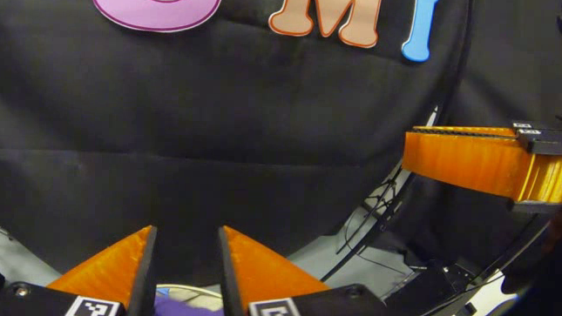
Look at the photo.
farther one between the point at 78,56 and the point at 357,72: the point at 357,72
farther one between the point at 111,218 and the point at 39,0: the point at 111,218
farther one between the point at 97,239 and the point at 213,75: the point at 97,239
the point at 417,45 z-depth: 66.7 centimeters
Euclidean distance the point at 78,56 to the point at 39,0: 14.3 centimeters
